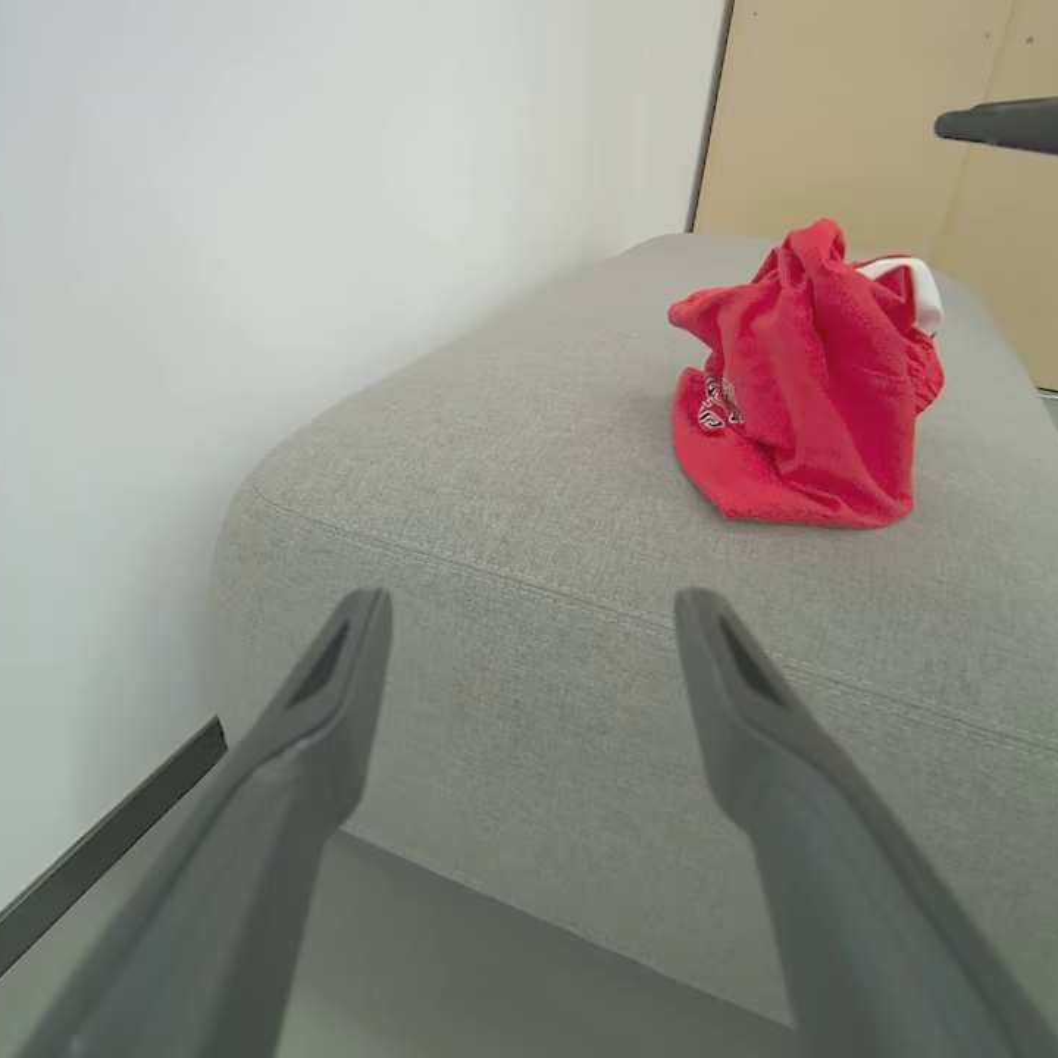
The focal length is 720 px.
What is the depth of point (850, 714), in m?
0.307
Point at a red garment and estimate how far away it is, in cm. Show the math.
Position in the image: (811, 391)
Endpoints: (802, 230), (810, 524)
Span in the image = √((810 - 802)² + (524 - 230)²) = 294 px
True span ≈ 13.9 cm
Distance = focal length · true span / span in the image = 720 · 13.9 / 294 = 34.0 cm
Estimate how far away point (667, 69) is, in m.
1.184
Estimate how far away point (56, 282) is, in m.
0.374
